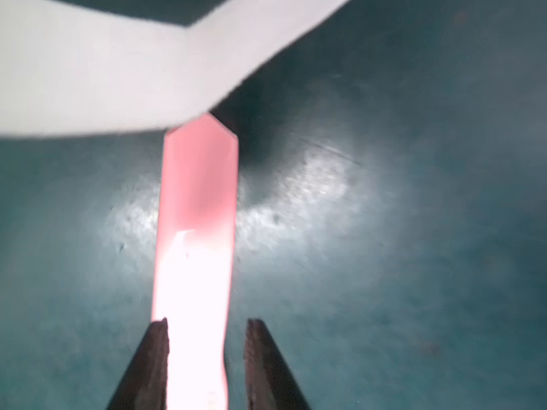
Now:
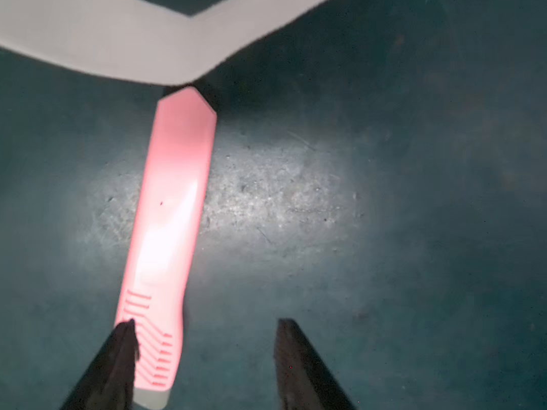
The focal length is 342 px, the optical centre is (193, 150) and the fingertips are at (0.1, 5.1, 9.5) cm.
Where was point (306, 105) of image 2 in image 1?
[347, 112]
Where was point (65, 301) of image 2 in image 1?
[86, 361]
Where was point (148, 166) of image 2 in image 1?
[161, 208]
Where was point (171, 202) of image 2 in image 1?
[193, 246]
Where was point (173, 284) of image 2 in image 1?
[206, 337]
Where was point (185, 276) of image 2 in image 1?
[222, 326]
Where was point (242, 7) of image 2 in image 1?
[256, 5]
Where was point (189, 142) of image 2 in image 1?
[208, 175]
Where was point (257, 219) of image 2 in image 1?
[297, 252]
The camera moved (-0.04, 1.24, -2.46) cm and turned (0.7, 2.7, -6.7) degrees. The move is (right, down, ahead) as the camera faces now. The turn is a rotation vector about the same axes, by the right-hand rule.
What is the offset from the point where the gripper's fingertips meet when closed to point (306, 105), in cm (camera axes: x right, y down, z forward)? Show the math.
Match in image 1: (347, 112)
Lens distortion: small
With the camera's turn undone = (347, 112) rotated by (-0.7, -2.7, 6.7) degrees = (331, 134)
Shift in y = 134 − 105 = 29 px
Pixels from centre = 134 − 150 = -16 px
Depth = (focal length × move down − pixels from centre × move ahead) ÷ shift = (342 × 1.24 − (-16) × (-2.46)) ÷ 29 = (424.08 − 39.36) ÷ 29 = 384.72 ÷ 29 = 13.3 cm
Right of the camera ≈ 4.4 cm
Down from the camera ≈ -1.6 cm
From the fingertips = (right, down, depth) − fingertips = (4.4, -1.6, 13.3) − (0.1, 5.1, 9.5) = (4.3, -6.7, 3.8) cm
Would the fingertips close on that exact spot? no
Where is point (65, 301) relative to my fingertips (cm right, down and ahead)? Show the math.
Match in image 1: (86, 361)
Lens distortion: small
With the camera's turn undone = (86, 361) rotated by (-0.7, -2.7, 6.7) degrees = (42, 355)
Shift in y = 355 − 301 = 54 px
Pixels from centre = 355 − 150 = 205 px
Depth = (focal length × move down − pixels from centre × move ahead) ÷ shift = (342 × 1.24 − 205 × (-2.46)) ÷ 54 = (424.08 − (-504.3)) ÷ 54 = 928.38 ÷ 54 = 17.2 cm
Right of the camera ≈ -6.5 cm
Down from the camera ≈ 7.1 cm
From the fingertips = (right, down, depth) − fingertips = (-6.5, 7.1, 17.2) − (0.1, 5.1, 9.5) = (-6.6, 2.0, 7.7) cm
Would the fingertips close on that exact spot? no
